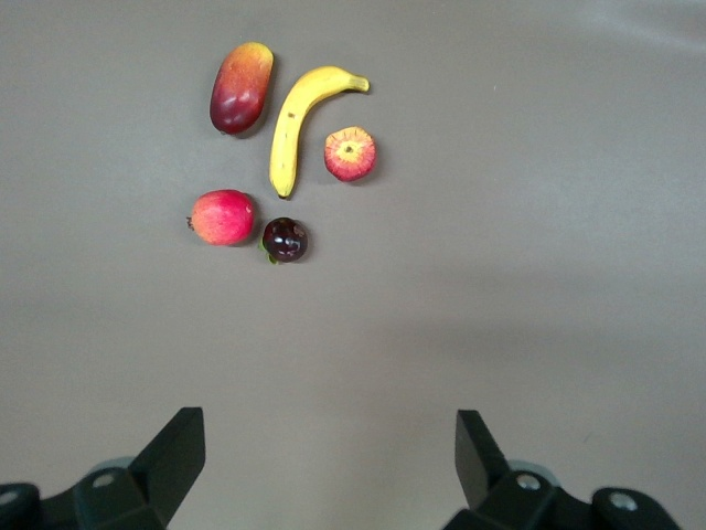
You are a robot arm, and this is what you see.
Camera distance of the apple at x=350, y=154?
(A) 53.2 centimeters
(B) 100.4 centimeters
(A) 53.2 centimeters
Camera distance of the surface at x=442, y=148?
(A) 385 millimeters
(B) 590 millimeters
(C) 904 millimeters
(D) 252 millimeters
(B) 590 millimeters
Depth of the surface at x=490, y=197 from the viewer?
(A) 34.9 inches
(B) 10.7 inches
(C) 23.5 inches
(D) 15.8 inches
(C) 23.5 inches
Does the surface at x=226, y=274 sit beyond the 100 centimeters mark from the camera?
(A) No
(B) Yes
(A) No
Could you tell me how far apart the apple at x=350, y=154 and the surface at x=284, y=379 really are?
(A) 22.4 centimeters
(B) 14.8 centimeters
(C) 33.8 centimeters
(C) 33.8 centimeters
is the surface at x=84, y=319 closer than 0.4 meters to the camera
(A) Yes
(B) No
(B) No
